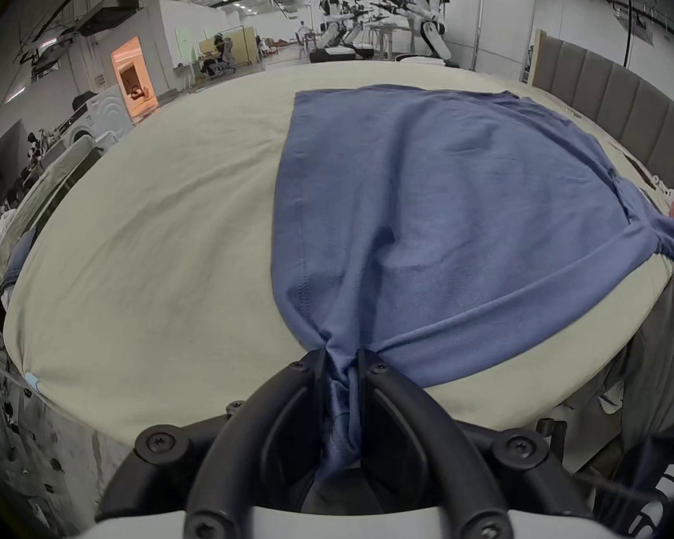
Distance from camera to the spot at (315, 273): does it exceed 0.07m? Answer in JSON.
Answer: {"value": true}
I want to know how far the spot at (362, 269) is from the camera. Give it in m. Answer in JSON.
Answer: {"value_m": 0.160}
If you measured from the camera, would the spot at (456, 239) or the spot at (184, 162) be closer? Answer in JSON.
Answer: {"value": "spot at (456, 239)"}
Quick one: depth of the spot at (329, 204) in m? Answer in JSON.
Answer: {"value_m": 0.177}
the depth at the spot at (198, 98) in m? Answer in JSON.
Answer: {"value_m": 0.573}
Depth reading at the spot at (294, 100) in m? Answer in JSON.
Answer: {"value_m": 0.329}
